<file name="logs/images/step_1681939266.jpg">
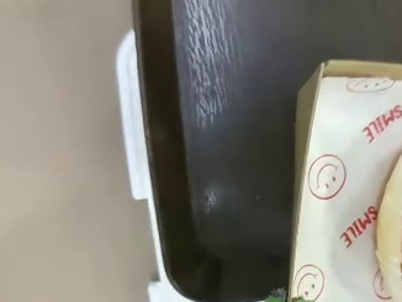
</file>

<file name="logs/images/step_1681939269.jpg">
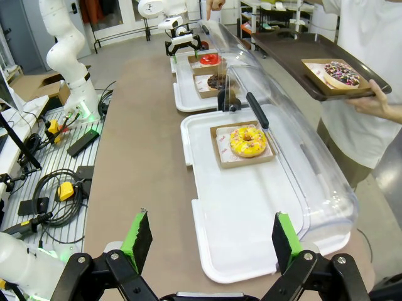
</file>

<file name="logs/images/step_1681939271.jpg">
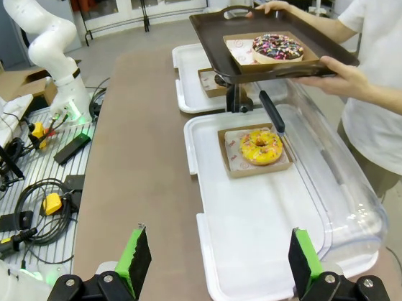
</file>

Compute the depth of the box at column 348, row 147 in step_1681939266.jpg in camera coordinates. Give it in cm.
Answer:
approximately 16.3 cm
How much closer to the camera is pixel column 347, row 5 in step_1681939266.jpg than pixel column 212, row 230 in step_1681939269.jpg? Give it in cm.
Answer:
17.0 cm
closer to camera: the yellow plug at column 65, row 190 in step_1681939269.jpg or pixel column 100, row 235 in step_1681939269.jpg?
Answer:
pixel column 100, row 235 in step_1681939269.jpg
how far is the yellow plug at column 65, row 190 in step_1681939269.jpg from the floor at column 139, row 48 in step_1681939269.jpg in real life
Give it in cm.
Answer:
approximately 323.7 cm
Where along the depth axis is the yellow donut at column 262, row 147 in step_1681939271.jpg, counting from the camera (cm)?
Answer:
approximately 55.2 cm
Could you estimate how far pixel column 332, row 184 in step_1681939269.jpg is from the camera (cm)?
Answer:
approximately 30.5 cm
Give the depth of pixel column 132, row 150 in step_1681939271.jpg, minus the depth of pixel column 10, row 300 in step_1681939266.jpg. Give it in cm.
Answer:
10.7 cm
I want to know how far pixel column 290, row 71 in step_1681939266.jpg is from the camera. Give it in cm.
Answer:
approximately 27.3 cm
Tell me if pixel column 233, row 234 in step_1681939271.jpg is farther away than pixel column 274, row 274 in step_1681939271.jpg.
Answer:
yes
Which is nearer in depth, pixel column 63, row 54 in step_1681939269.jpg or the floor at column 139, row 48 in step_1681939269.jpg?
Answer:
pixel column 63, row 54 in step_1681939269.jpg
